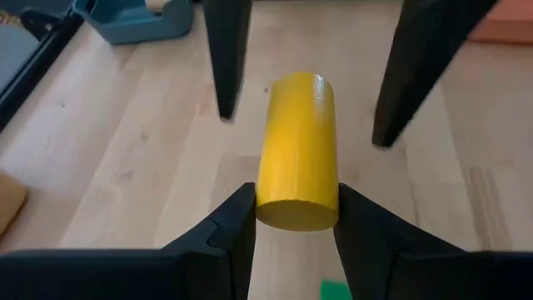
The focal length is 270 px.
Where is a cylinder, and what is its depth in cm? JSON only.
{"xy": [297, 150], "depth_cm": 8.9}
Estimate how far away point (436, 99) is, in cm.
29.3
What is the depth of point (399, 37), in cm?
10.5
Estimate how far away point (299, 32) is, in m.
0.374
